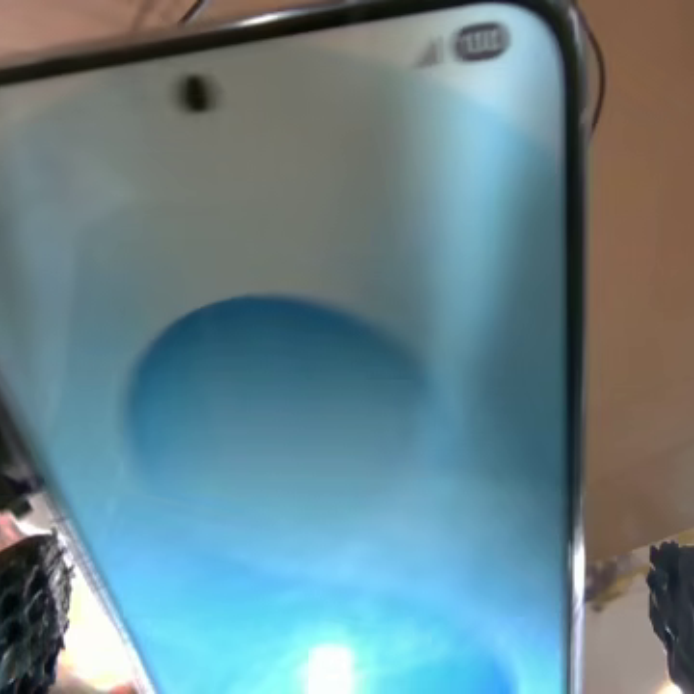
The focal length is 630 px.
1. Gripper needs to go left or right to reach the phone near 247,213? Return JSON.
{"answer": "left"}
